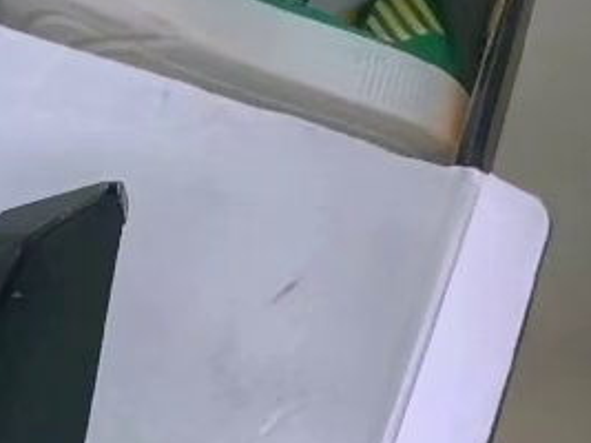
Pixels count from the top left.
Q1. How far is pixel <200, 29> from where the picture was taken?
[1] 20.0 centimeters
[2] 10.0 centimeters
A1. 1

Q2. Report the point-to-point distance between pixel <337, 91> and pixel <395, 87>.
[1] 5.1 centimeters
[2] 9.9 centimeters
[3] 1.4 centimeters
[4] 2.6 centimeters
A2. 3

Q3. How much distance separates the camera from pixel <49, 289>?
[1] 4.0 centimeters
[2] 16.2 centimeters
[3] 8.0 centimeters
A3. 3

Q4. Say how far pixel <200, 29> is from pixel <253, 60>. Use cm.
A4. 1.4 centimeters

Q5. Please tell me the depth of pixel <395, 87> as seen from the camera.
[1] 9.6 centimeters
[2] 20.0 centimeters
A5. 2

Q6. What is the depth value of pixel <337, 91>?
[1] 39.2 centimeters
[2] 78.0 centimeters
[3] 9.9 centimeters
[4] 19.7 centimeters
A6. 4

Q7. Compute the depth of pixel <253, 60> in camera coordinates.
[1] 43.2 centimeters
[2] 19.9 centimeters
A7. 2

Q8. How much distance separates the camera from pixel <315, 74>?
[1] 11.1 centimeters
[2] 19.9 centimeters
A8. 2

